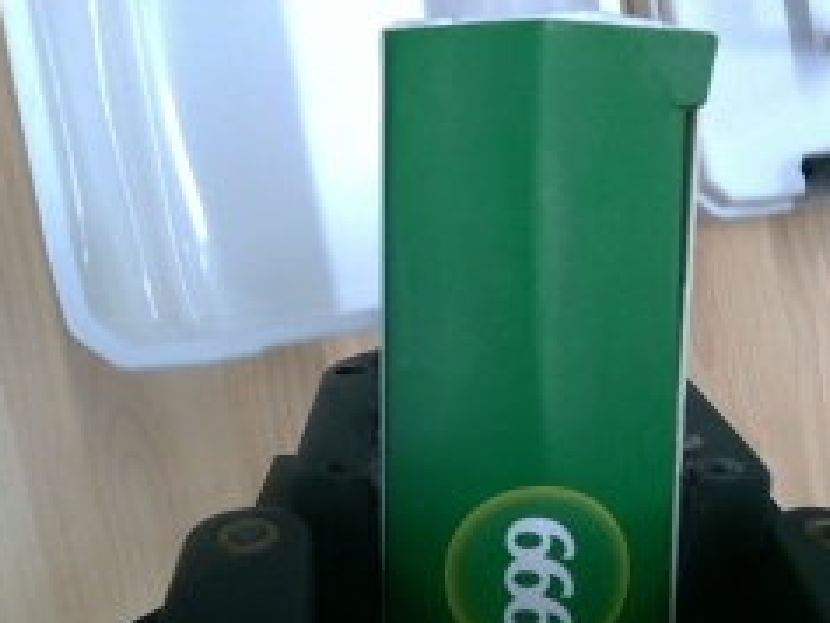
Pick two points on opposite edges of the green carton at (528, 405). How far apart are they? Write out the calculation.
Physical span ≈ 2.8 cm
Edge pixels: (386, 404), (680, 407)
Apparent span = √((680 − 386)² + (407 − 404)²) = 294 px
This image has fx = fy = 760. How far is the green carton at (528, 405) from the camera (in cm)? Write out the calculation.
Depth = focal length × physical span ÷ apparent span = 760 × 2.8 ÷ 294 = 7.2 cm
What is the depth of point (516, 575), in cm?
7.4
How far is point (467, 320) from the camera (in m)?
0.071
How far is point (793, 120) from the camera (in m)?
0.355
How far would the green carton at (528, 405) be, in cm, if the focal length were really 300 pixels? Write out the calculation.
Depth = focal length × physical span ÷ apparent span = 300 × 2.8 ÷ 294 = 2.9 cm
